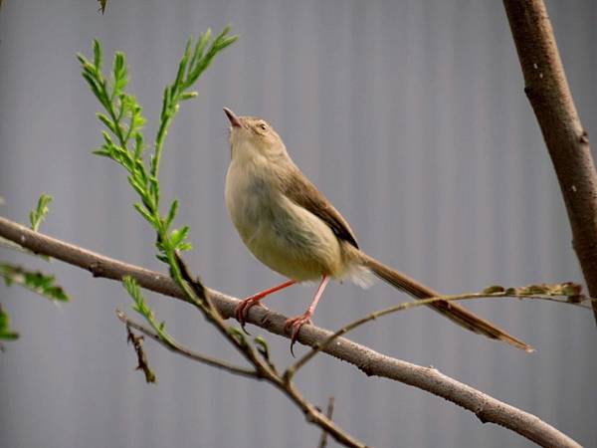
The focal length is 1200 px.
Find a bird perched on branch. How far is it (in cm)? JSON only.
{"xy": [304, 230], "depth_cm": 39.6}
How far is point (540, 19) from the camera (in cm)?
27.4
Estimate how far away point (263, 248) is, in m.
0.386
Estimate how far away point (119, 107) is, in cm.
22.6
